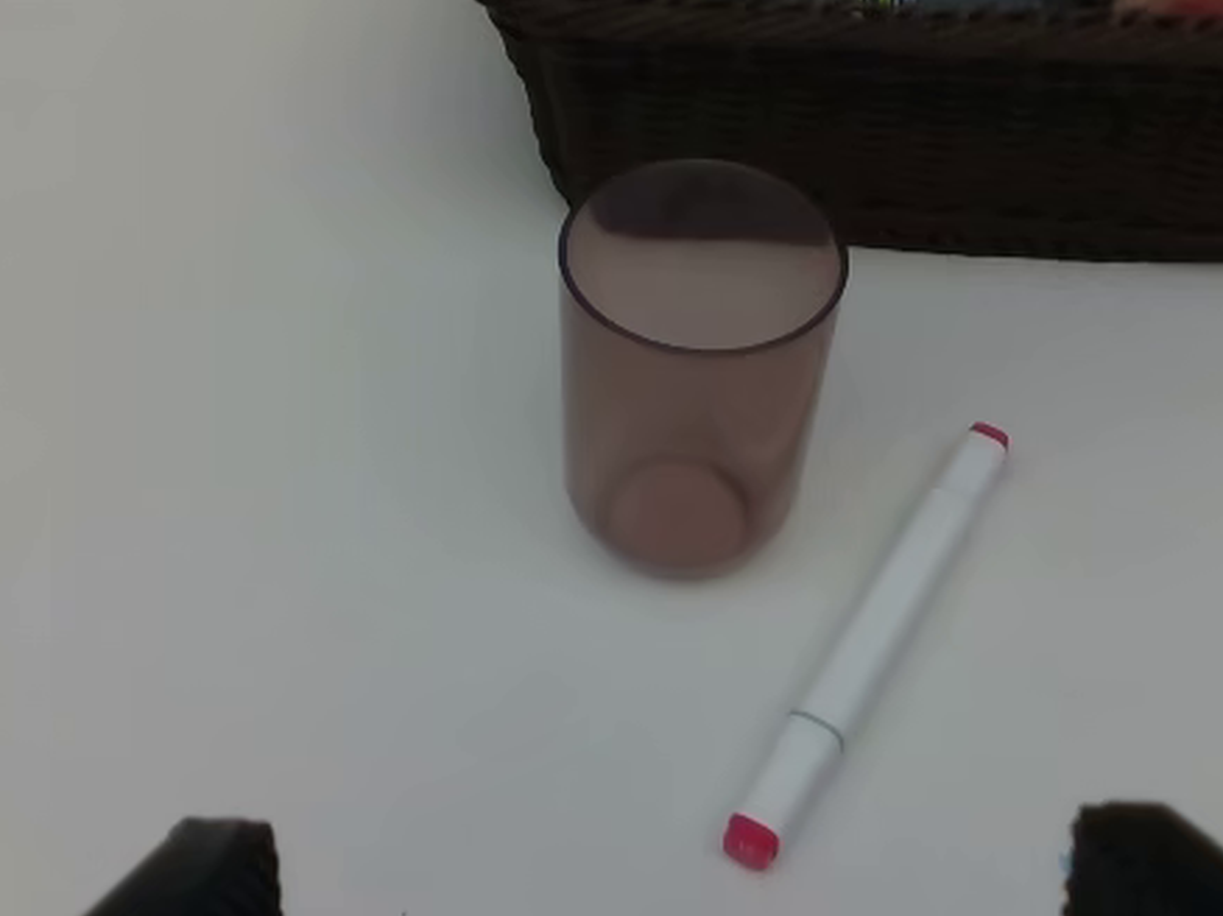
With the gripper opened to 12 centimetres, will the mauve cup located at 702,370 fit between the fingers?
yes
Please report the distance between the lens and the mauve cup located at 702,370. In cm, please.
~38.4 centimetres
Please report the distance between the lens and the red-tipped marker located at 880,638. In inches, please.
~17.1 inches
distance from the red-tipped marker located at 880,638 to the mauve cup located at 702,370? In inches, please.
~3.8 inches
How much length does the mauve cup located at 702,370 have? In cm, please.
~11.1 centimetres
